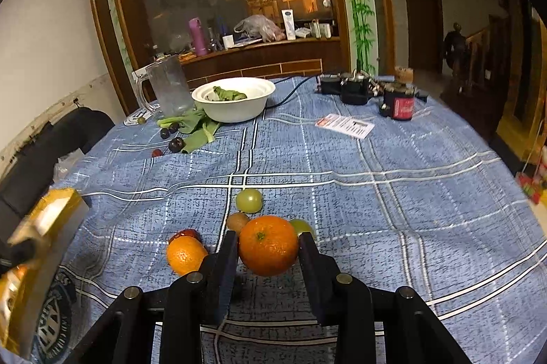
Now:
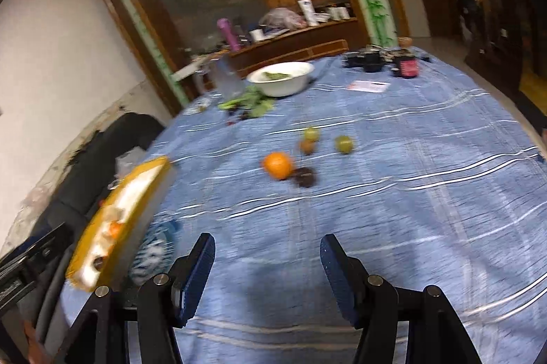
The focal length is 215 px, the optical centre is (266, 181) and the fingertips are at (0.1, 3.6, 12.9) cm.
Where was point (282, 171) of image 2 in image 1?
[185, 269]
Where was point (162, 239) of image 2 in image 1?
[55, 311]
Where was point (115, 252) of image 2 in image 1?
[24, 302]
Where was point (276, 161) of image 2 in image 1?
[180, 252]
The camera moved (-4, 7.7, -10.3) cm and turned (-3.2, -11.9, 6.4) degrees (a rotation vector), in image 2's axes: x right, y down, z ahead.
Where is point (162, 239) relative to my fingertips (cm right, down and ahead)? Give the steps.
Same point in image 1: (55, 311)
Lens distortion: too large to triangulate
Depth by eye ≈ 26.8 cm
Right of the camera ≈ -14.6 cm
Down from the camera ≈ 8.3 cm
From the fingertips = (right, down, depth) - fingertips = (-14.6, 8.3, 26.8) - (0.1, 3.6, 12.9) = (-14.7, 4.7, 13.9) cm
Would closing now pinch that exact spot? no
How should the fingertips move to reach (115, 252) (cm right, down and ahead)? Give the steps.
Same point in image 1: (24, 302)
Lens distortion: too large to triangulate
Depth by eye ≈ 23.9 cm
Right of the camera ≈ -21.7 cm
Down from the camera ≈ 10.3 cm
From the fingertips = (right, down, depth) - fingertips = (-21.7, 10.3, 23.9) - (0.1, 3.6, 12.9) = (-21.8, 6.7, 11.0) cm
Would closing now pinch that exact spot? no
